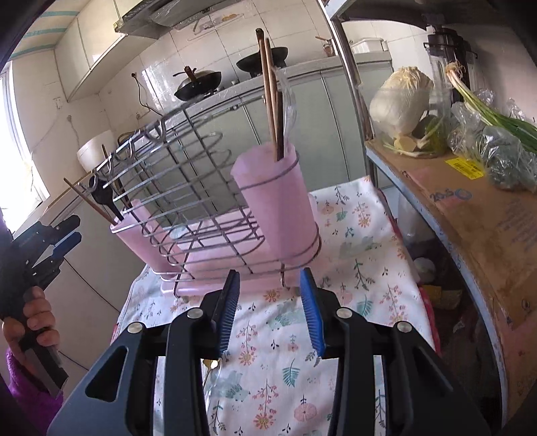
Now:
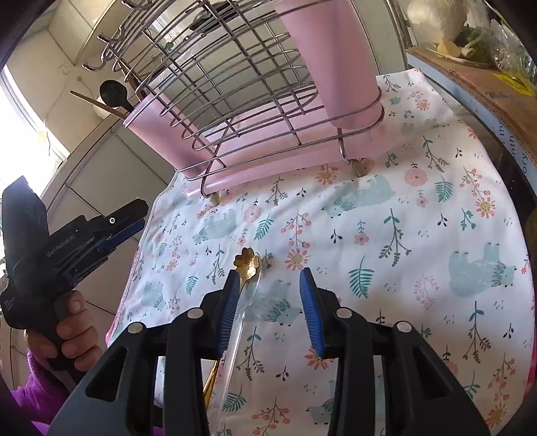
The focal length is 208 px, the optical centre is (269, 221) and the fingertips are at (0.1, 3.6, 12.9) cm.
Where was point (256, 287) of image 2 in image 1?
[218, 374]
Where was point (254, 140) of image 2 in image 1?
[216, 256]
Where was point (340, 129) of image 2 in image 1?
[283, 264]
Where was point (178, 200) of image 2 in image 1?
[153, 289]
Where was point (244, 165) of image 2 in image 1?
[209, 280]
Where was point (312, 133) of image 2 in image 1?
[260, 267]
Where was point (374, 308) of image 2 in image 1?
[299, 394]
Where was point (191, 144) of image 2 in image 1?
[167, 258]
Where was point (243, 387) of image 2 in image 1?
out of view
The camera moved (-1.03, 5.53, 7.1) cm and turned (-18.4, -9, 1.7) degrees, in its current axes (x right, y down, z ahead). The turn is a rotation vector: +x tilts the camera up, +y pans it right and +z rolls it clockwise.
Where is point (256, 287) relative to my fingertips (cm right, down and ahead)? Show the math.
Same point in image 1: (218, 374)
Lens distortion: too large to triangulate
Estimated depth ≈ 17.4 cm
Right of the camera ≈ -1.1 cm
Down from the camera ≈ 5.8 cm
Offset = (right, down, depth) − fingertips = (-1.1, 5.8, 17.4) − (0.1, 3.6, 12.9) = (-1.2, 2.2, 4.5) cm
Is that point where the fingertips would close? no
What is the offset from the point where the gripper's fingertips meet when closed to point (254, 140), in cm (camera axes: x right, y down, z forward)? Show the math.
Same point in image 1: (216, 256)
Lens distortion: too large to triangulate
Estimated depth ≈ 23.8 cm
Right of the camera ≈ -1.8 cm
Down from the camera ≈ -9.8 cm
Offset = (right, down, depth) − fingertips = (-1.8, -9.8, 23.8) − (0.1, 3.6, 12.9) = (-1.9, -13.4, 10.9) cm
Is that point where the fingertips would close? no
